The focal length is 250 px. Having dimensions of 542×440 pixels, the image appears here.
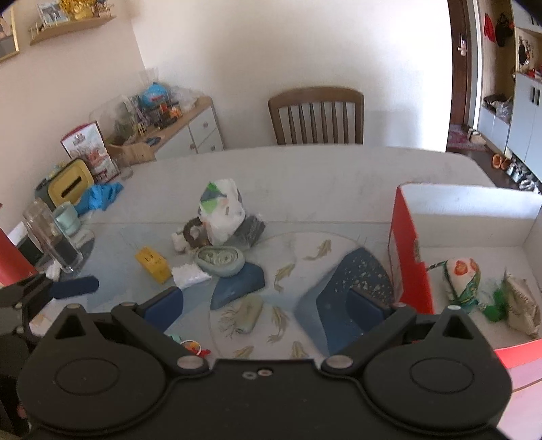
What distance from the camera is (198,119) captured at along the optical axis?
1.09m

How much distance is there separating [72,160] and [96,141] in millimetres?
105

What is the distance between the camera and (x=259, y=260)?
37.7 cm

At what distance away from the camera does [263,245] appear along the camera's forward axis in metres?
0.40

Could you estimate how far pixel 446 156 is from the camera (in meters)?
0.49

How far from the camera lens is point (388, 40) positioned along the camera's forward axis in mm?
810

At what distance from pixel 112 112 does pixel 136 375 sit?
117.0cm

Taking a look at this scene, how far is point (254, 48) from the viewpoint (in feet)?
3.22

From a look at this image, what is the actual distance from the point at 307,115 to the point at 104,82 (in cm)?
101.6

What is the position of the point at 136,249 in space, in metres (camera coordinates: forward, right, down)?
(0.453, -0.257, 0.035)

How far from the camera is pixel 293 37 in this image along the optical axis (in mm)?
910

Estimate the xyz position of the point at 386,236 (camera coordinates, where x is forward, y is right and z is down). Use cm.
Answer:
(36.1, 18.7, 0.7)

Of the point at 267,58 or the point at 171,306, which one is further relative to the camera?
the point at 267,58

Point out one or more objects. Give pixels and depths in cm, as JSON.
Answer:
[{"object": "red cardboard box", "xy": [409, 257], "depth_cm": 22.5}, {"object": "crinkled plastic bag", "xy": [222, 210], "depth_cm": 38.7}, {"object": "pale counter", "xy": [304, 176], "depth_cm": 52.1}]

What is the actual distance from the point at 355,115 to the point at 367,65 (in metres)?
0.27

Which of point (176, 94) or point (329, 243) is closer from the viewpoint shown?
point (329, 243)

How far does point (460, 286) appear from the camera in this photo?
22.7 cm

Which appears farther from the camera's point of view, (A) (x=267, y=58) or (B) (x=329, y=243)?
(A) (x=267, y=58)
